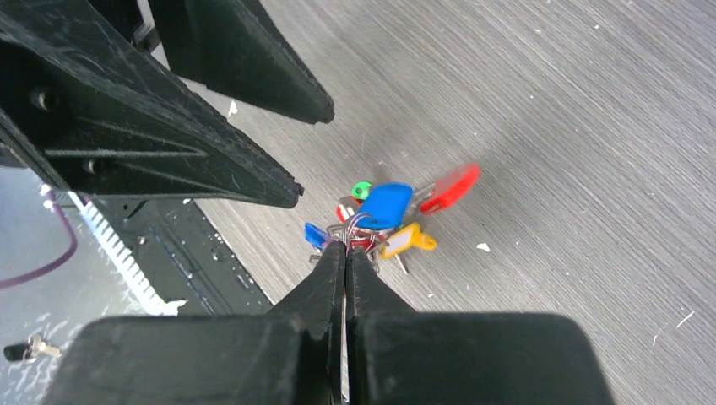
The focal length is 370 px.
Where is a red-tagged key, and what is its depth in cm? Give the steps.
Position in the image: (453, 186)
Endpoints: (420, 211), (479, 167)
Size in pixels = √((479 − 420)² + (211 − 167)²) = 74 px
True size ≈ 6.3 cm
Depth = focal length × true size ÷ size in pixels = 370 × 6.3 ÷ 74 = 31.5 cm
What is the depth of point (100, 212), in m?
0.420
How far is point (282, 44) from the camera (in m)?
0.141
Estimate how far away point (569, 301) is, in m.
0.295
